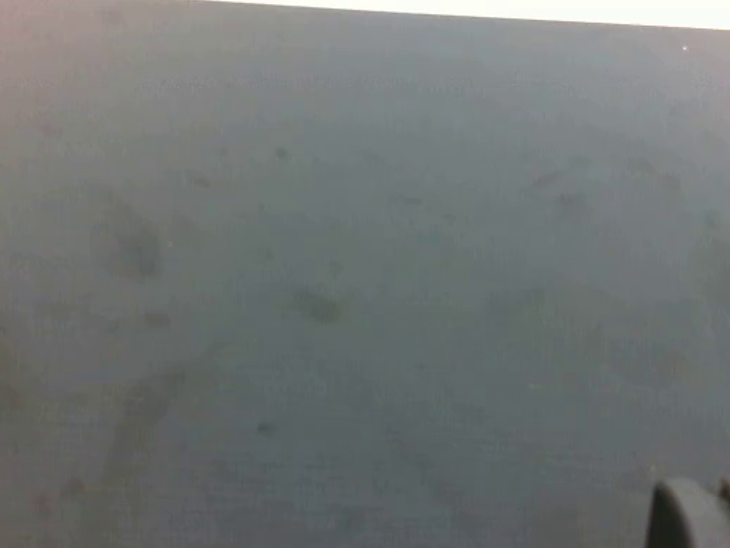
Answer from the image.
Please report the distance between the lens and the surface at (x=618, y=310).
35.9 cm
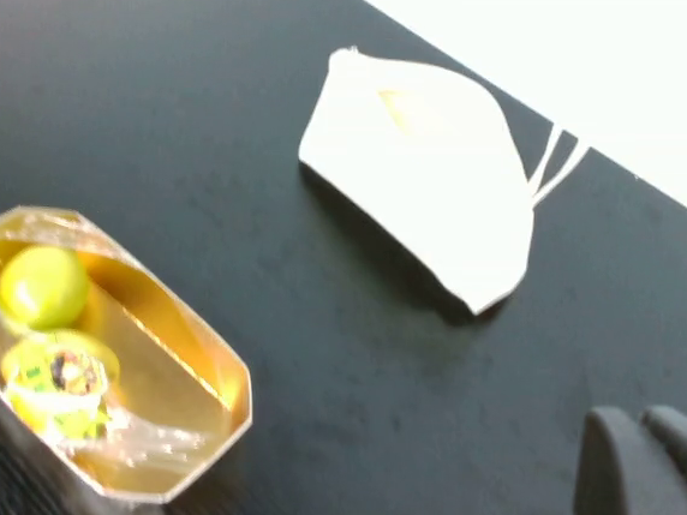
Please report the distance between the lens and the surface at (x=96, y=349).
38.2 cm
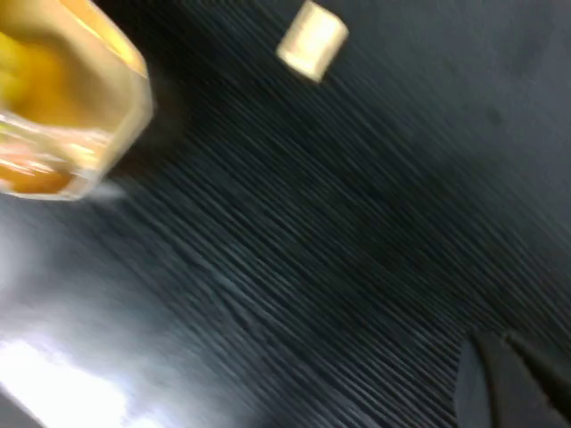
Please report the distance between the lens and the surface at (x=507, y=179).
32.9 cm
